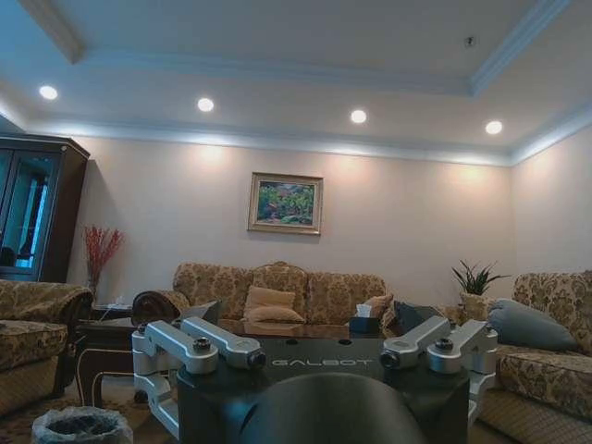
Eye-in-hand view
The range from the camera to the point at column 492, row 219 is 4.10 m.
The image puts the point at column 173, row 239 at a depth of 3.83 m.
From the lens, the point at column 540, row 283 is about 2.52 m away.
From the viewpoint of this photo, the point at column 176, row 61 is 3.10 m away.
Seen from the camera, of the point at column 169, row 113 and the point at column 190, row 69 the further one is the point at column 169, row 113.
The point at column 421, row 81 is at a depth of 3.23 m.
